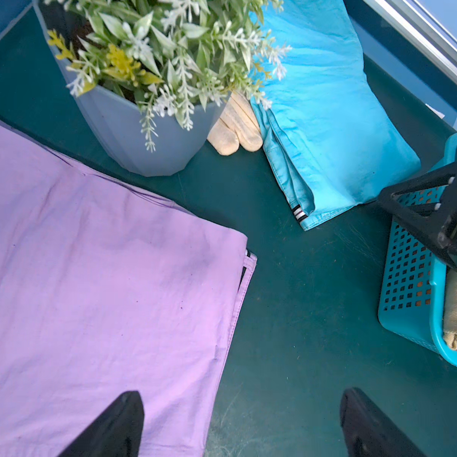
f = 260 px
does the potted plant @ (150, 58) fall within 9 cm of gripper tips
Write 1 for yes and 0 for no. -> 0
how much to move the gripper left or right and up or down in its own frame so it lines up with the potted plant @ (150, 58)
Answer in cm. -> Move 4.5 cm to the left and 10.3 cm up.
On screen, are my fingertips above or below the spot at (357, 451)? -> In the picture, the fingertips are above the spot at (357, 451).
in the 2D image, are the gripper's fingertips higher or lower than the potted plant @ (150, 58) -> The gripper's fingertips are lower in the 2D image.
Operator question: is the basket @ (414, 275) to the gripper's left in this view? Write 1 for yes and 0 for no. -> 0
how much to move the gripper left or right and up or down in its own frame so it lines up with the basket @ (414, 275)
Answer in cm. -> Aligning the claw with the basket @ (414, 275) in gripper coordinates takes 18.8 cm to the right and 7.8 cm down.
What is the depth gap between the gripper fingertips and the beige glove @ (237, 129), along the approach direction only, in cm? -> Roughly 26.9 cm.
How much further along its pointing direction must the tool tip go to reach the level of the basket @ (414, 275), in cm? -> 17.2 cm more.
